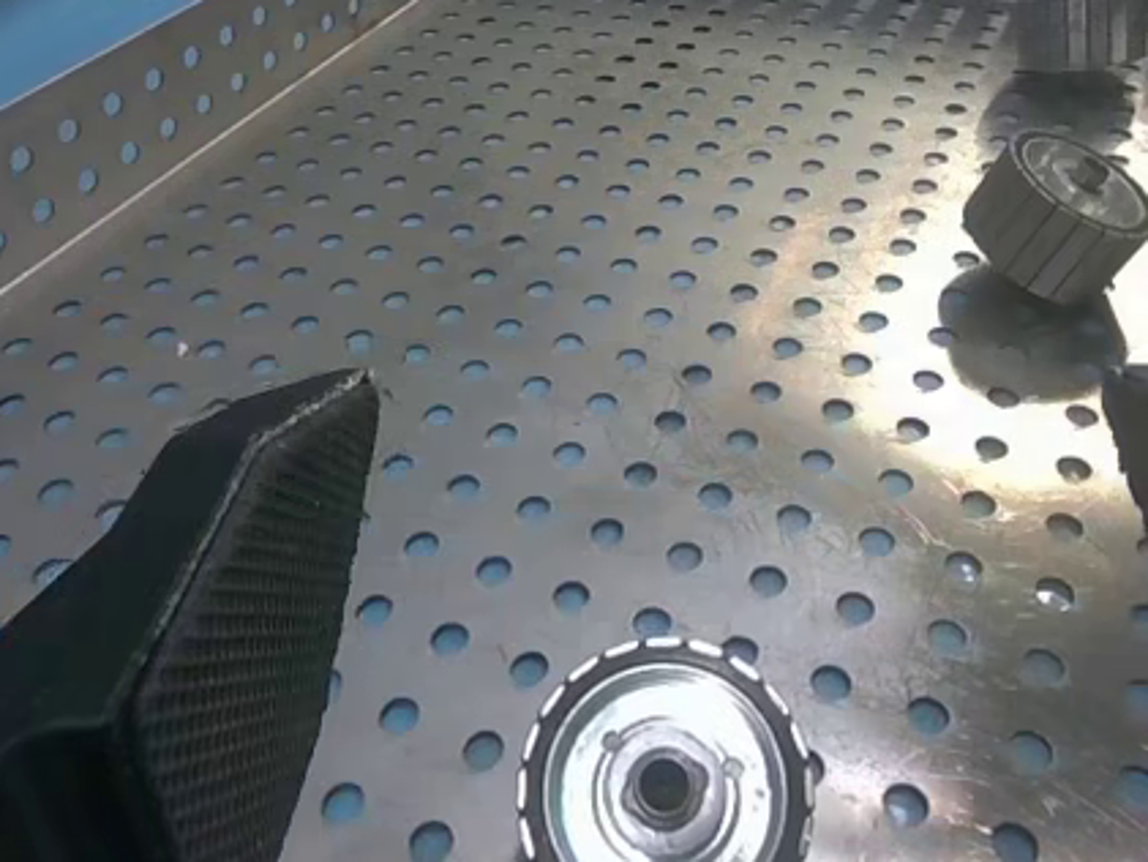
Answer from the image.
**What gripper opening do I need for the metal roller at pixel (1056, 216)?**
34 mm

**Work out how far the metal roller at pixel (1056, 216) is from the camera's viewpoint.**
221 mm

